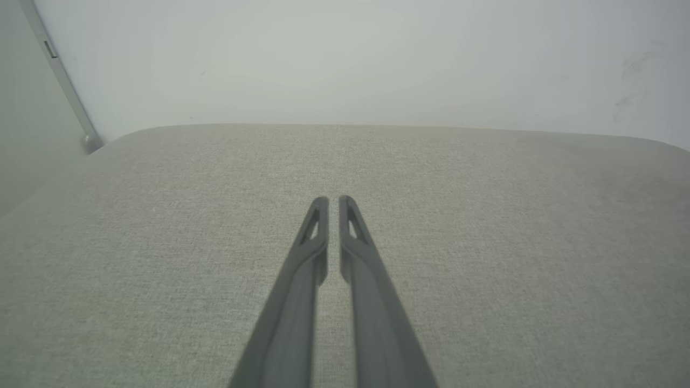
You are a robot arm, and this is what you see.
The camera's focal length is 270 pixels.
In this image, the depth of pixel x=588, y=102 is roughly 25.7 inches.
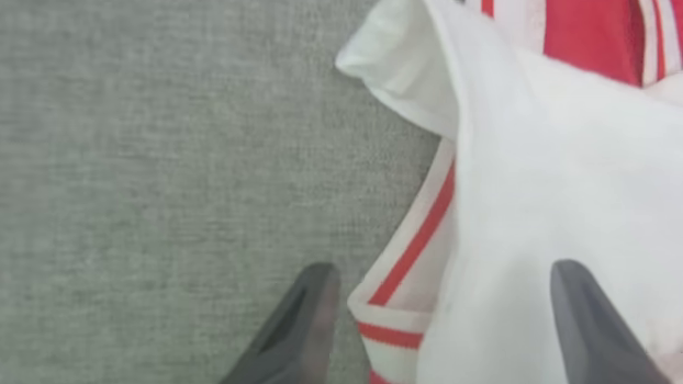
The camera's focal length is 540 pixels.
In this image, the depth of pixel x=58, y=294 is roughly 5.0 inches.
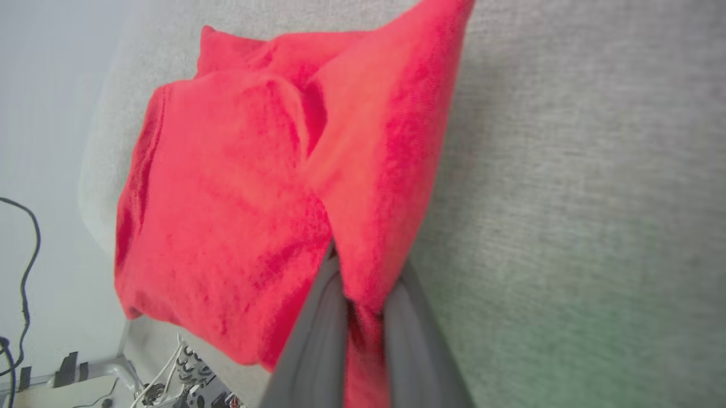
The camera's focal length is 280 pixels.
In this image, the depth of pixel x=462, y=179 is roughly 4.2 inches.
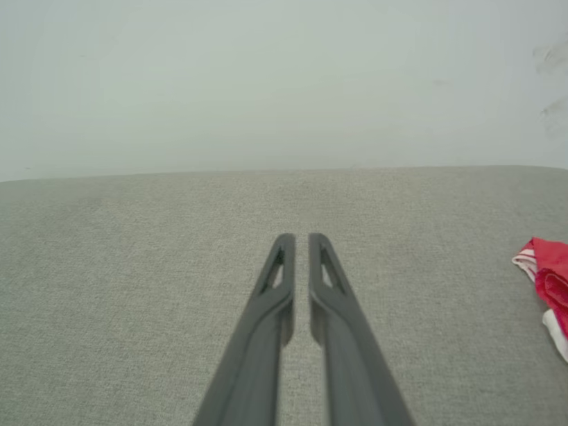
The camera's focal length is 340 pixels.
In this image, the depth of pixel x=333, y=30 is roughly 22.0 inches.
